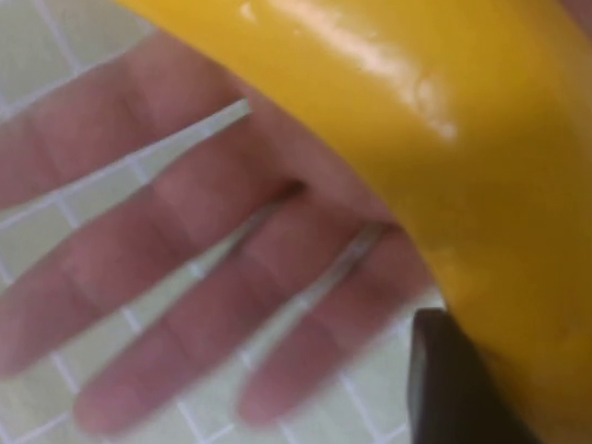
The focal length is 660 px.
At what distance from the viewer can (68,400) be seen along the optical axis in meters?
0.328

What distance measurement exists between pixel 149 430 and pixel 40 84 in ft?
0.580

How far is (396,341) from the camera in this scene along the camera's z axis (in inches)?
13.73

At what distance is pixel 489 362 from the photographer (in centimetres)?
10.5

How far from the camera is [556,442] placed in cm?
11.0

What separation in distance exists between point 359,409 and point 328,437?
21mm

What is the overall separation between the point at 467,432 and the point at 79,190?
0.968 ft

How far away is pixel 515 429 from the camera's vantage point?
0.073 m

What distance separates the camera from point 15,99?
322mm

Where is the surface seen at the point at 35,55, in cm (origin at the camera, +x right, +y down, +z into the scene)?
(-12.4, -7.9, 32.2)

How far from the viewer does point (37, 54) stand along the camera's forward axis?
32.3 cm

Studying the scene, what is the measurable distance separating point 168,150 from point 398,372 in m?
0.167

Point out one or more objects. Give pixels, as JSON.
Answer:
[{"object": "banana", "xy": [443, 128]}]

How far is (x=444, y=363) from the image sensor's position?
9.1 centimetres

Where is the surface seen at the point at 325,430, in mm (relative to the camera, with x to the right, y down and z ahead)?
(15, 106, 336)
